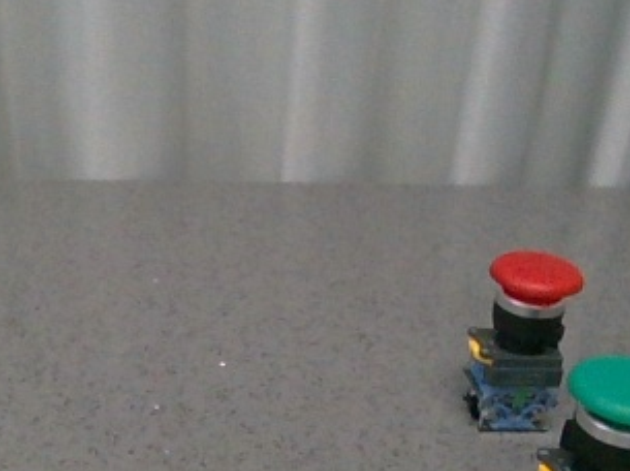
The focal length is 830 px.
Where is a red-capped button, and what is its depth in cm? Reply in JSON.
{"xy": [533, 275], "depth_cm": 34.5}
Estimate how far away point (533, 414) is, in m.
0.373
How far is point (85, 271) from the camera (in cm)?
52.7
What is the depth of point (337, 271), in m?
0.530
